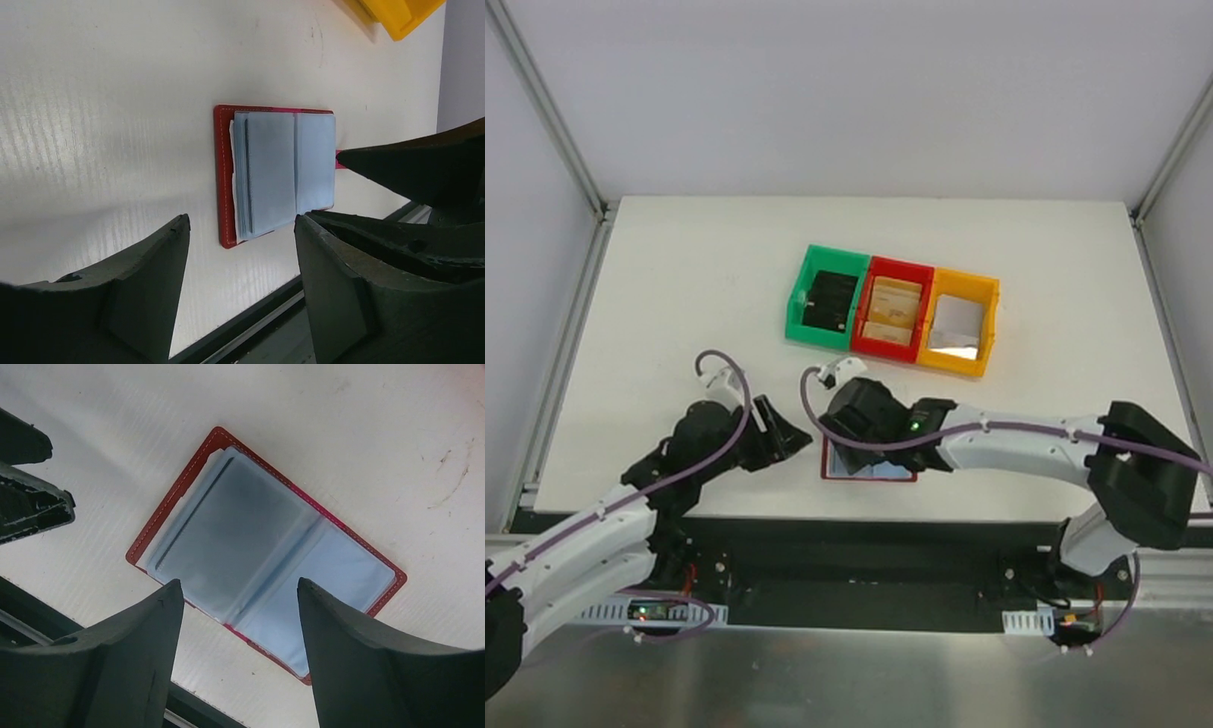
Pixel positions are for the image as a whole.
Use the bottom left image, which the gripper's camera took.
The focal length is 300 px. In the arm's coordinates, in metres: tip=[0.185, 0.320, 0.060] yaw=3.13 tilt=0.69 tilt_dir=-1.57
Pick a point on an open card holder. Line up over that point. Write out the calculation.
Open card holder: pixel (267, 562)
Spot straight below the gripper: (241, 566)
Gap right in the image ≈ 0.016 m
Gap up in the image ≈ 0.003 m
Image right, in the arm's axes = (cos(yaw), sin(yaw)) = (cos(3.13), sin(3.13)) = (-1.000, 0.012)
Image up, in the arm's axes = (-sin(yaw), cos(yaw)) = (-0.012, -1.000)
Move = gap right · image right + gap up · image up = 0.016 · (-1.000, 0.012) + 0.003 · (-0.012, -1.000) = (-0.016, -0.003) m
Goal = tip + move = (0.185, 0.320) + (-0.016, -0.003) = (0.169, 0.317) m
Distance to move = √((-0.016)² + (-0.003)²) = 0.016 m
Lined up before the move (within 0.02 m)? 0.016 < 0.02, so yes
